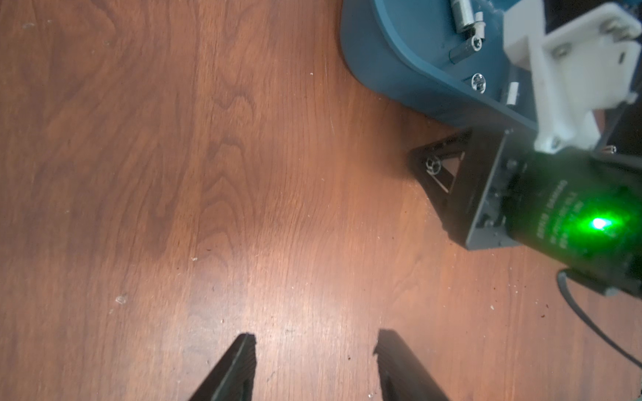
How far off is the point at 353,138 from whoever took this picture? Approximately 21.5 centimeters
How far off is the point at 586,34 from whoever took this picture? Approximately 13.0 centimeters
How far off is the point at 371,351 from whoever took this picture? Approximately 22.5 centimeters
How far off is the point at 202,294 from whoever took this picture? Approximately 17.2 centimeters
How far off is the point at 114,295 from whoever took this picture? Approximately 15.4 centimeters
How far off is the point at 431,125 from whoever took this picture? Approximately 24.7 centimeters
